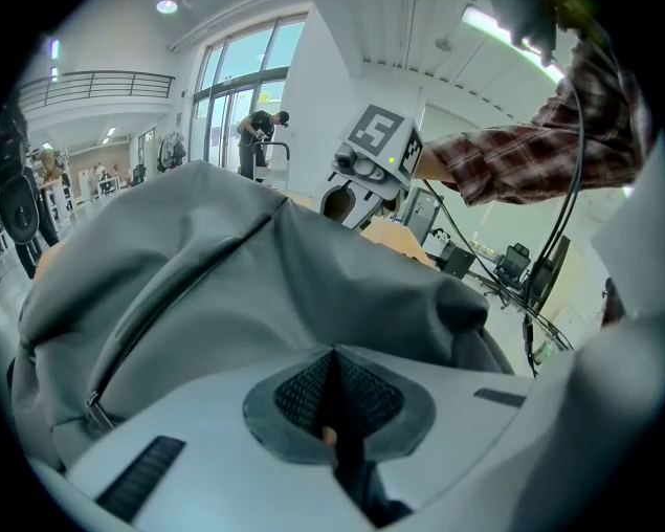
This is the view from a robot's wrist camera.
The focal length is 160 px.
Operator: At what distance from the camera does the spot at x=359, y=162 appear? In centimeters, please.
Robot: 17.9 cm
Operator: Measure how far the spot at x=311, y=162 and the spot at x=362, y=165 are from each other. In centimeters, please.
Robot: 294.7 cm
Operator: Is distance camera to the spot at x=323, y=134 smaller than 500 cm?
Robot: Yes
